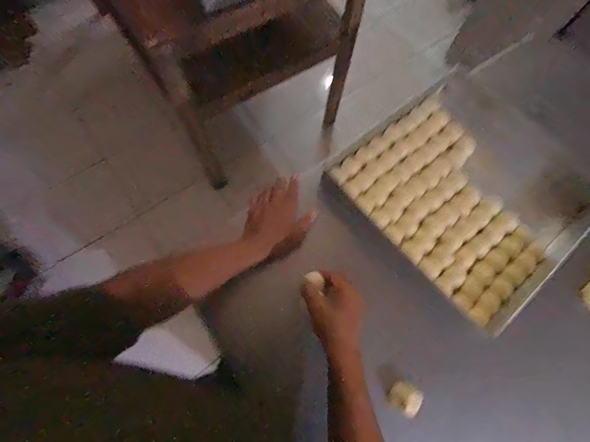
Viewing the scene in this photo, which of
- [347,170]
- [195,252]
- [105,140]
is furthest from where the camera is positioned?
[347,170]

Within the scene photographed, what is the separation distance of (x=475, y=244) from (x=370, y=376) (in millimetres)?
316

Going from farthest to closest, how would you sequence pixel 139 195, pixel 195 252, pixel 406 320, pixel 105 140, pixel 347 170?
pixel 347 170 > pixel 406 320 > pixel 195 252 > pixel 139 195 > pixel 105 140

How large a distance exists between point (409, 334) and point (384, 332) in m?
0.042

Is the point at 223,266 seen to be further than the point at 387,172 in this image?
No

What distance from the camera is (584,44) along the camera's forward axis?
0.563 metres

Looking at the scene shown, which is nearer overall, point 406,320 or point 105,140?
point 105,140

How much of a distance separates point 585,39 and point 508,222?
14.71 inches

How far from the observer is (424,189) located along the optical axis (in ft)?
1.958

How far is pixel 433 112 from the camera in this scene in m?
0.657

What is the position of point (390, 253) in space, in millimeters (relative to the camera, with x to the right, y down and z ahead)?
(177, 60, 543)

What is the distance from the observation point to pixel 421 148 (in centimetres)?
63.2

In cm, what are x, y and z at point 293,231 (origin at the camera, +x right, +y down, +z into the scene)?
(-0.2, 2.0, 54.2)

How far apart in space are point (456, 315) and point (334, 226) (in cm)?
26.1

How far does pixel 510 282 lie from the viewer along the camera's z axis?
541 mm

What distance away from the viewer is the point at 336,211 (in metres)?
0.569

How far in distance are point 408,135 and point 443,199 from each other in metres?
0.160

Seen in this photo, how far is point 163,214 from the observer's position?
1.346 ft

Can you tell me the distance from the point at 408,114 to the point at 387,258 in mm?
339

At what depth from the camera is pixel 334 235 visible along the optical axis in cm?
55.9

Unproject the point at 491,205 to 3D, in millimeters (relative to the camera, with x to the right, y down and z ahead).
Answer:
(395, -31, 588)

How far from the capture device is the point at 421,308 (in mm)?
520
